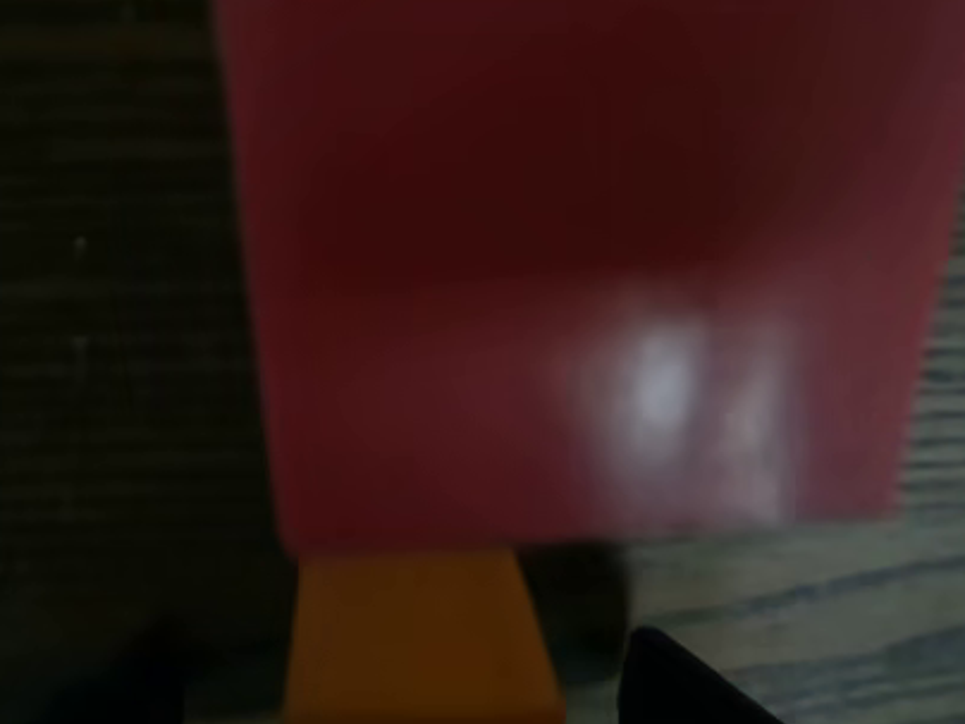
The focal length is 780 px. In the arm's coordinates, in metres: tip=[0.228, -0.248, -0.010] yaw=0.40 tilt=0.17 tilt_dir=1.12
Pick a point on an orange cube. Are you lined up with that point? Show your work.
Orange cube: pixel (419, 686)
Where the gripper would land: (397, 659)
Gap right in the image: about 0.001 m
Gap up in the image: about 0.017 m (measured parallel to the ground, though from here the point appears below the landing spot)
Image right, in the arm's axes = (cos(yaw), sin(yaw)) = (cos(0.40), sin(0.40)) = (0.921, 0.389)
Image up, in the arm's axes = (-sin(yaw), cos(yaw)) = (-0.389, 0.921)
Move = gap right * image right + gap up * image up = 0.001 * (0.921, 0.389) + 0.017 * (-0.389, 0.921) = (-0.006, 0.016) m
Goal = tip + move = (0.228, -0.248) + (-0.006, 0.016) = (0.222, -0.232) m
Length of the move = sqrt((-0.006)^2 + 0.016^2) = 0.017 m
Lined up (within 0.02 m)? 0.017 < 0.02, so yes
